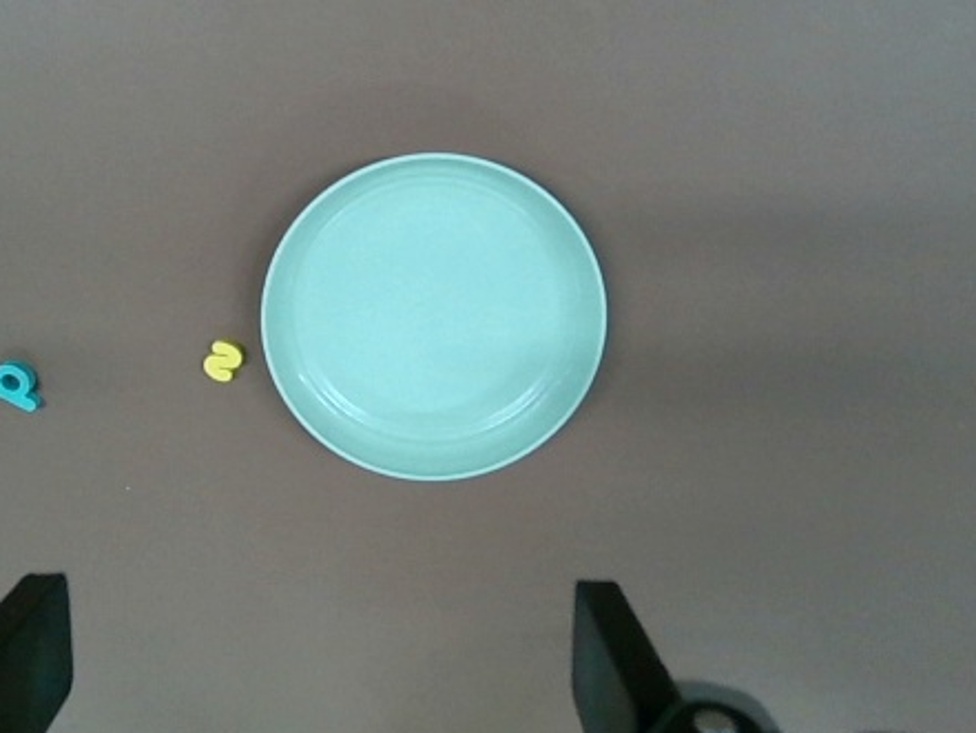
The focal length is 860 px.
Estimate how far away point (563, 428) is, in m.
0.536
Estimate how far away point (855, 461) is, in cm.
53.7
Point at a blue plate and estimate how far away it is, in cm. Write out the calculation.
Location: (437, 300)
Edge pixels: (262, 316), (605, 316)
Size in pixels = 605 − 262 = 343 px
Real size ≈ 19.8 cm
Distance = focal length × real size / size in pixels = 860 × 19.8 / 343 = 49.6 cm
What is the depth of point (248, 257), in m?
0.508
